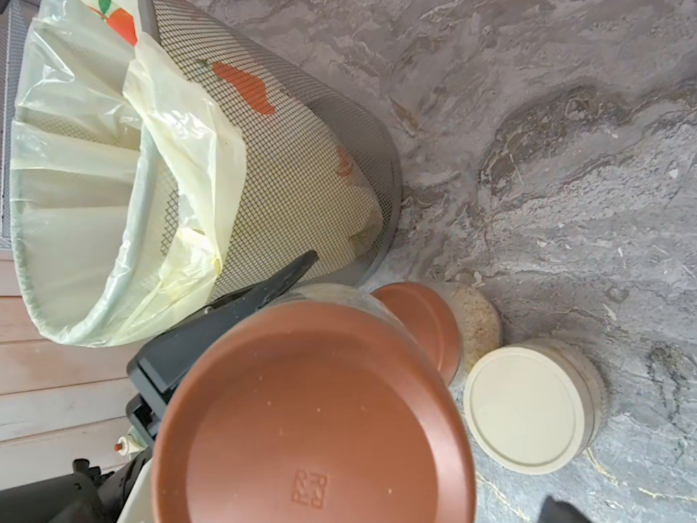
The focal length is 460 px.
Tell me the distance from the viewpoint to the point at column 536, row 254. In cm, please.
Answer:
38.9 cm
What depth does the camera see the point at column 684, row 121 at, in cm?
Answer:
33.1 cm
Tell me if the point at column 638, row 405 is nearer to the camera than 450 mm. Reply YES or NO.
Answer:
YES
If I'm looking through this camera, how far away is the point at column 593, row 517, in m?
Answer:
0.355 m
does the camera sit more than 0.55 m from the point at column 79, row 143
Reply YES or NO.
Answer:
NO
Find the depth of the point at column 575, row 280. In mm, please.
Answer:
370 mm
